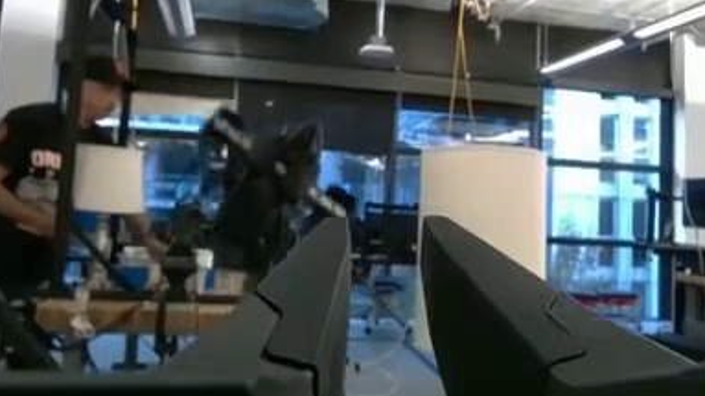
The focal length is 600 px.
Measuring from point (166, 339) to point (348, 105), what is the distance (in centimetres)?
372.2

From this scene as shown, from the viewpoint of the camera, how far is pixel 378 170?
5210 millimetres

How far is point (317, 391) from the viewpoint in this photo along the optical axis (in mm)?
60

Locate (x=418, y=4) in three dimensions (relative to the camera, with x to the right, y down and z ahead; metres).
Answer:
(0.592, -1.729, 5.246)

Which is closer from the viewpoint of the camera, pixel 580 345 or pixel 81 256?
pixel 580 345

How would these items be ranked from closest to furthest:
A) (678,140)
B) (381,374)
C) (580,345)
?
(580,345) < (381,374) < (678,140)

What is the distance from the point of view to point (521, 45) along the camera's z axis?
5361 millimetres

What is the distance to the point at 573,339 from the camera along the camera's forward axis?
0.219 ft

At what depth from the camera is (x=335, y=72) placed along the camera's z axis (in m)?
5.220

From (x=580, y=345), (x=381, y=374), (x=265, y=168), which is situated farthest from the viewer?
(x=381, y=374)

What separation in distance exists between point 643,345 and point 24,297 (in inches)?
80.17

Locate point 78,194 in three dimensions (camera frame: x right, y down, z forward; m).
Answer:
(-0.851, -0.013, 1.850)

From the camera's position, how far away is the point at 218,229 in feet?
2.185

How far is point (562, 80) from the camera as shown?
536.1 cm

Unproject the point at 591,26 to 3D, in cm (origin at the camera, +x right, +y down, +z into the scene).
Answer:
(214.9, -153.9, 529.2)

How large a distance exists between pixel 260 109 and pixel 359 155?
3.110 feet

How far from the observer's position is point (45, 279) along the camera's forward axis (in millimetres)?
1941

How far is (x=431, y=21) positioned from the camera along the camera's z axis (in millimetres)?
5311

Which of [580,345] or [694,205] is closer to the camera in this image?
[580,345]

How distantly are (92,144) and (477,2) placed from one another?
398.6 centimetres

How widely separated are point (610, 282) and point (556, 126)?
1.424 meters

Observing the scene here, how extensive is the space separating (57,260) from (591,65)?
192.04 inches
